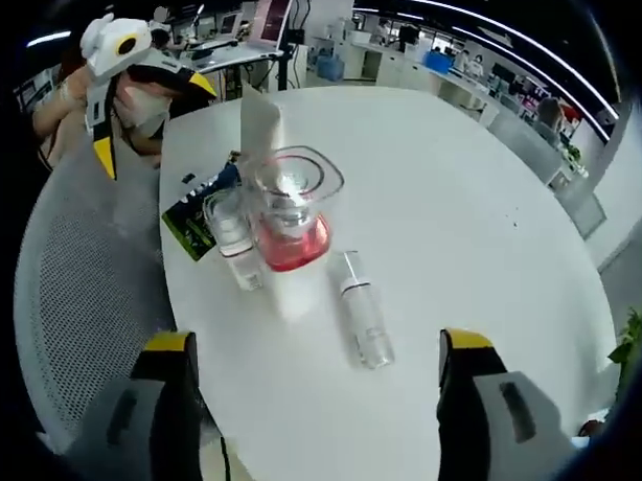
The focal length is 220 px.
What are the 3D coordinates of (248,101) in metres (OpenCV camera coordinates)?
(-0.040, -0.077, 0.101)

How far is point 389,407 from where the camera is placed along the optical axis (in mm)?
162

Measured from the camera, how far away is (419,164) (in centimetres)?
39.1

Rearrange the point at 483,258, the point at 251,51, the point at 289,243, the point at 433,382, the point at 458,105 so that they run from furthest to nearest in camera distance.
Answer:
the point at 458,105 → the point at 251,51 → the point at 483,258 → the point at 433,382 → the point at 289,243

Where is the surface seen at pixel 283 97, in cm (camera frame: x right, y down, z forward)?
(-10.6, -40.7, 52.9)

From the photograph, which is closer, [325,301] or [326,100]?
[325,301]

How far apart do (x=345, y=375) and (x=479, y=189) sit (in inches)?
17.52

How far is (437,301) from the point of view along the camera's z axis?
232mm

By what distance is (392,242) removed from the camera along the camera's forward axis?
0.275 m

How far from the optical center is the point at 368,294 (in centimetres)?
20.3

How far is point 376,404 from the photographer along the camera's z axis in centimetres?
16.4

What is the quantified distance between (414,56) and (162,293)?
3.105 meters

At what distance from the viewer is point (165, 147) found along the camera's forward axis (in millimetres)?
363

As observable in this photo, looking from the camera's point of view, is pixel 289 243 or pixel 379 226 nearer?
pixel 289 243

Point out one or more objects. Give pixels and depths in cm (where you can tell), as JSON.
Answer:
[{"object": "clear vial", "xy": [363, 322]}, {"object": "red-collared pump bottle", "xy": [288, 226], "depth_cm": 10.0}, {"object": "small clear-capped bottle", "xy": [232, 236]}]

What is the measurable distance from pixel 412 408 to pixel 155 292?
0.316 meters

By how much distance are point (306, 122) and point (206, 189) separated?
10.80 inches

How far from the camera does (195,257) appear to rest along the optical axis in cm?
23.1
